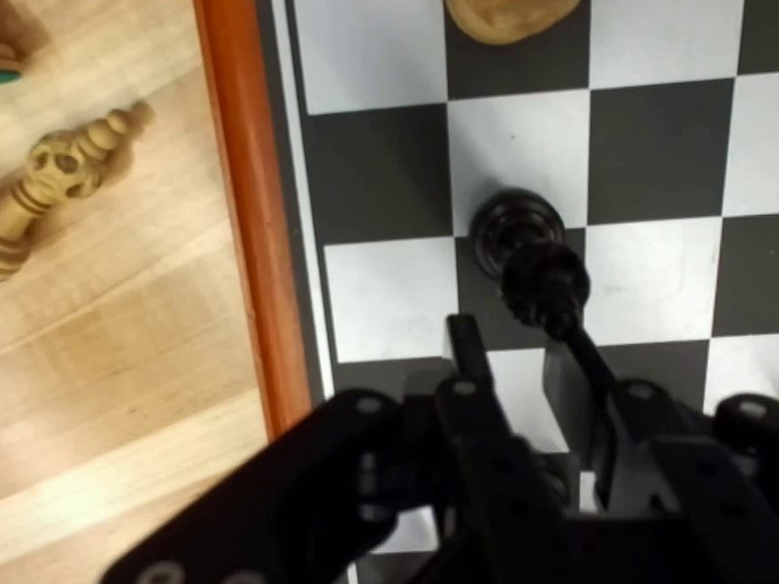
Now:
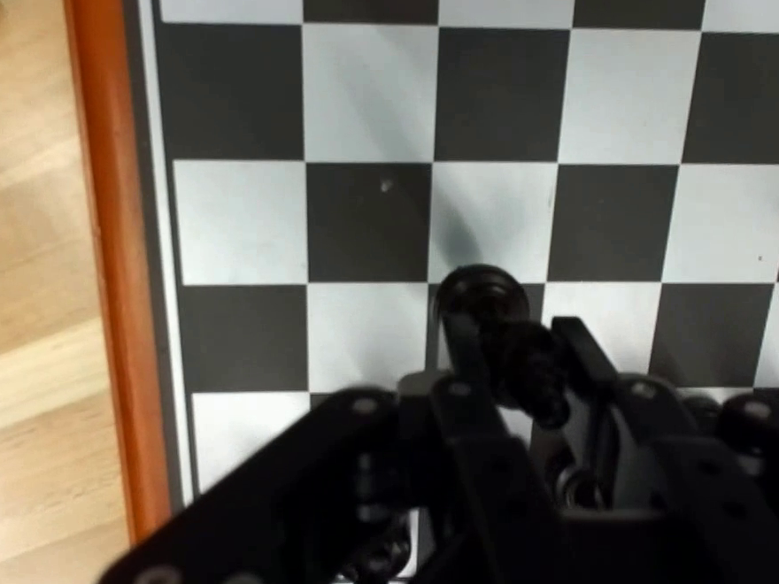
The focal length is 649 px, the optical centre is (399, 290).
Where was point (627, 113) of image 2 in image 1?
out of view
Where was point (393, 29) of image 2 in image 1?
[541, 97]
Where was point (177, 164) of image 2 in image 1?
[328, 248]
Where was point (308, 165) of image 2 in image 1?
[457, 240]
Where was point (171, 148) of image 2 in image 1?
[321, 233]
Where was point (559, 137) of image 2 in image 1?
[724, 189]
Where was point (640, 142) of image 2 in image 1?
out of view
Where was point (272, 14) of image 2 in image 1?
[416, 95]
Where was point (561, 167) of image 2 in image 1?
[726, 220]
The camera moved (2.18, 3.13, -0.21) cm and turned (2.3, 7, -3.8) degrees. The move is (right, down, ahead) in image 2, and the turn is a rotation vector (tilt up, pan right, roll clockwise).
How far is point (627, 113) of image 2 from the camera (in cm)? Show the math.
In image 1: out of view, so can't triangulate
Estimated depth ≈ 19.7 cm
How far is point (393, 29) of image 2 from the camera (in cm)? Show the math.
In image 1: (541, 97)
Lens distortion: small
Corrected for the turn = (541, 97) rotated by (-2.3, -7, 3.8) degrees = (470, 135)
Disparity in y = 135 − 29 = 106 px
Pixels from centre = 135 − 290 = -155 px
Depth = (focal length × move down − pixels from centre × move ahead) / disparity = (649 × 3.13 − (-155) × (-0.21)) / 106 = (2031.37 − 32.55) / 106 = 1998.82 / 106 = 18.9 cm
